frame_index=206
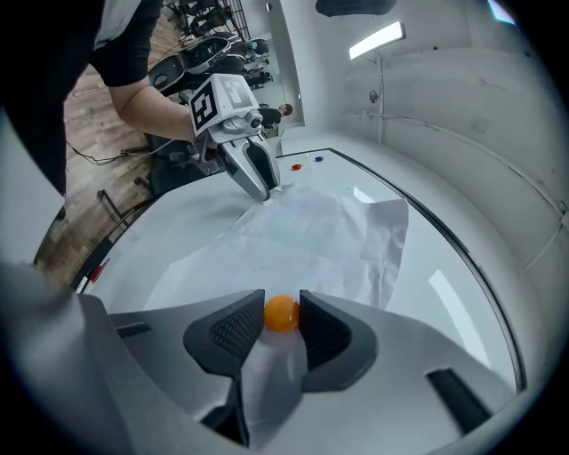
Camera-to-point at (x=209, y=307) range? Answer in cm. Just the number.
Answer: 6.7
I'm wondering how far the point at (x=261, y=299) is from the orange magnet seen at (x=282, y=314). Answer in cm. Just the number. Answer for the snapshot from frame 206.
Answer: 2.3
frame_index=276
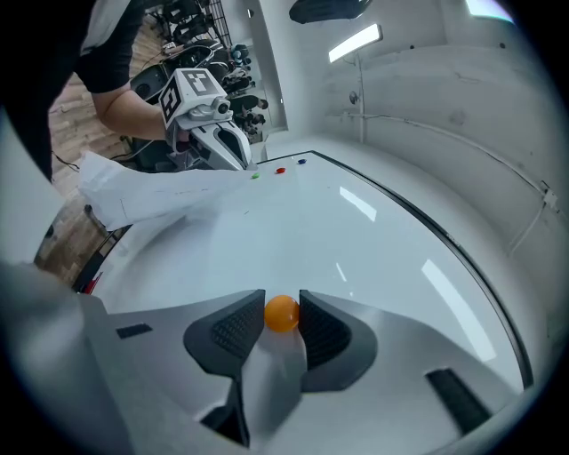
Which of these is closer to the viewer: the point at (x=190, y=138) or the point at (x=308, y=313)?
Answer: point at (x=308, y=313)
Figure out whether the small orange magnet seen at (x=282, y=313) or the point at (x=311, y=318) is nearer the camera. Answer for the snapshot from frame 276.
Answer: point at (x=311, y=318)
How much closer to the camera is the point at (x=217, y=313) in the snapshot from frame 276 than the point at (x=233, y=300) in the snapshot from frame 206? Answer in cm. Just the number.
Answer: 2.0
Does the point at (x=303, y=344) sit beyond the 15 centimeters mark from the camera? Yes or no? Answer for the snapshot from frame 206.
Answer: No.
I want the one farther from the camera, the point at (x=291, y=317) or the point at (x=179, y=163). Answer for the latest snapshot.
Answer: point at (x=179, y=163)
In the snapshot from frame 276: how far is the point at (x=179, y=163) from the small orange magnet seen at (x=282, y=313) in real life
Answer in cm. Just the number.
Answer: 28.4
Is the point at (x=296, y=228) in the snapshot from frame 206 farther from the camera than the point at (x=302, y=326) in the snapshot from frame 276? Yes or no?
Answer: Yes.
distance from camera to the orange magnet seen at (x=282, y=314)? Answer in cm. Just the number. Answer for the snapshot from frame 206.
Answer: 10.5
